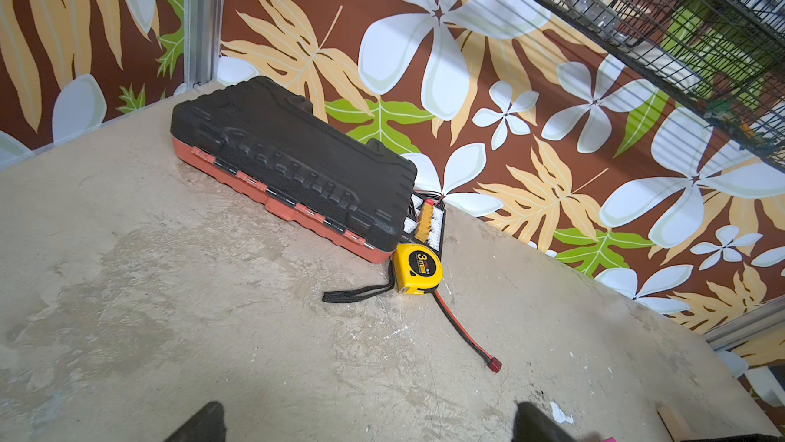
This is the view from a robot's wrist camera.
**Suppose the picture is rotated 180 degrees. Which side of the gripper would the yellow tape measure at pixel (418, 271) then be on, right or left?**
left

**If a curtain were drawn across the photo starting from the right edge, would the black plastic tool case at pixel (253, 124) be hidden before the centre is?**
no

